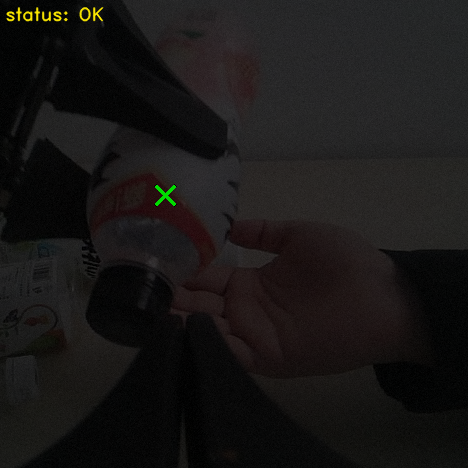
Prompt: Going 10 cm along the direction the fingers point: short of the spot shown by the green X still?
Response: no

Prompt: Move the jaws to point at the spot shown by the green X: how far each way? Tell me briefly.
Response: Approximately 0.4 cm to the left and 2.3 cm up.

